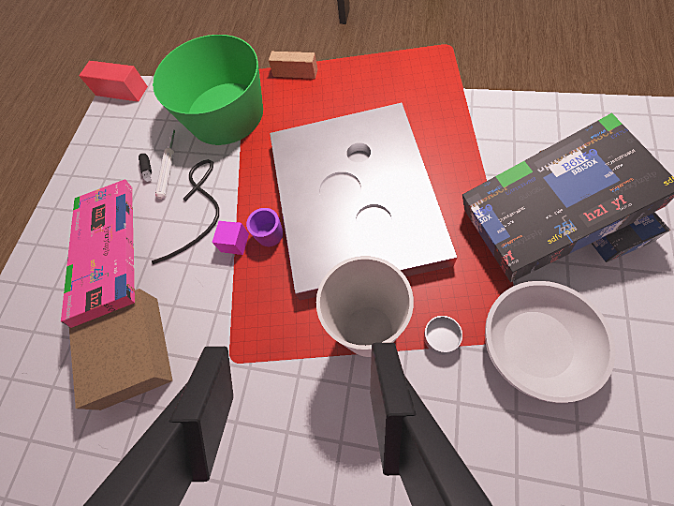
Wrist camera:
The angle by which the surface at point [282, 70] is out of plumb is 0 degrees.
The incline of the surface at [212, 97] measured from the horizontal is 0 degrees.
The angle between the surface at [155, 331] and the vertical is 0 degrees.
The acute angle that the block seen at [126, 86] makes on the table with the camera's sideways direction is 15 degrees.
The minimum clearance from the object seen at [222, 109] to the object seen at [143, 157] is 6 cm.
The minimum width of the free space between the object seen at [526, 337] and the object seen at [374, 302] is 8 cm.
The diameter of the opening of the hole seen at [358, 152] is 3 cm.
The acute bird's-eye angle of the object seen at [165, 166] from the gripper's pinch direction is 89 degrees.
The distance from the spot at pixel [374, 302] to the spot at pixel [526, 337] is 15 cm.
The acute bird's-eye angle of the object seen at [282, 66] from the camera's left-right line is 10 degrees.
